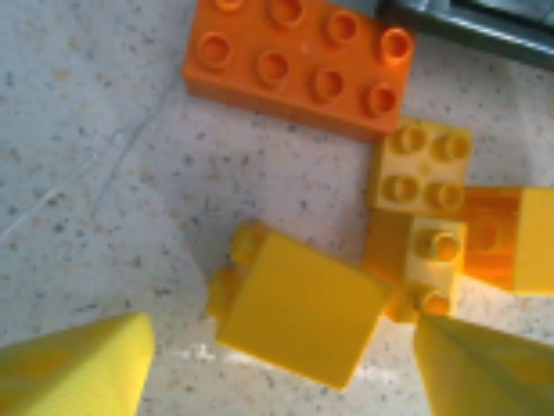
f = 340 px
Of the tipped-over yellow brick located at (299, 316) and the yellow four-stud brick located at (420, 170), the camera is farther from the yellow four-stud brick.
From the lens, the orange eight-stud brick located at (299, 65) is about 0.094 m away.
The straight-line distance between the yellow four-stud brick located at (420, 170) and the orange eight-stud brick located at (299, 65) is 0.053 m.
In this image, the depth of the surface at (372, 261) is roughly 0.113 m.
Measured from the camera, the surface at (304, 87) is 0.095 m away.
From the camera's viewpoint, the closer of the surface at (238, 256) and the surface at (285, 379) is the surface at (238, 256).
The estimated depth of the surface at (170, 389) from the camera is 0.113 m.
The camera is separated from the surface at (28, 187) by 0.102 m.
